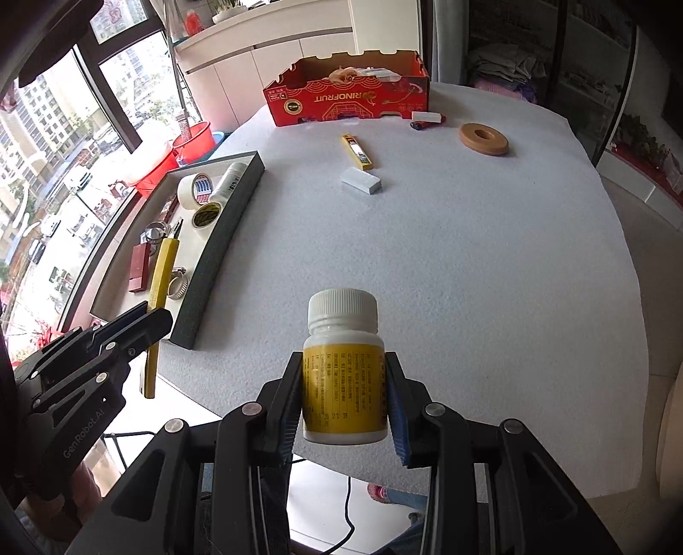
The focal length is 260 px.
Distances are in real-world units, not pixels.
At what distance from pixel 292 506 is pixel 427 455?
2.597ft

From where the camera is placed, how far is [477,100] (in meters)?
0.412

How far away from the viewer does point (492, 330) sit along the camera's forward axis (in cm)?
21.0

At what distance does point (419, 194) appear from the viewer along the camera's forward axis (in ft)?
0.962

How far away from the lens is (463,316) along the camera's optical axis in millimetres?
221

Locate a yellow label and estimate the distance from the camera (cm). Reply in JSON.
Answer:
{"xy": [344, 363], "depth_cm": 9.3}

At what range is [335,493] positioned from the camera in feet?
1.919

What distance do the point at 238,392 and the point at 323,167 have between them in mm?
305

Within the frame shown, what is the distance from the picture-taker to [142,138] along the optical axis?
107.0 centimetres

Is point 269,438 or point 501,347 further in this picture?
point 501,347

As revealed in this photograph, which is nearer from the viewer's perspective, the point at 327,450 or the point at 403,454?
the point at 403,454

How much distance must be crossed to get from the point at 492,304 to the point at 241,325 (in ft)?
0.803

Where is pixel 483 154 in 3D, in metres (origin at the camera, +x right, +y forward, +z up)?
(0.211, 0.321, 0.210)

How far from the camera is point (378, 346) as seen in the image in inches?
3.97

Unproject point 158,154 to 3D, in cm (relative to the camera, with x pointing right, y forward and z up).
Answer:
(-95.5, 96.4, 70.6)

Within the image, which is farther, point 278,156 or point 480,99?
point 480,99

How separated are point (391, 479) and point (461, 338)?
0.132 m

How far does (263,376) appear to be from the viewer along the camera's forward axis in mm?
221
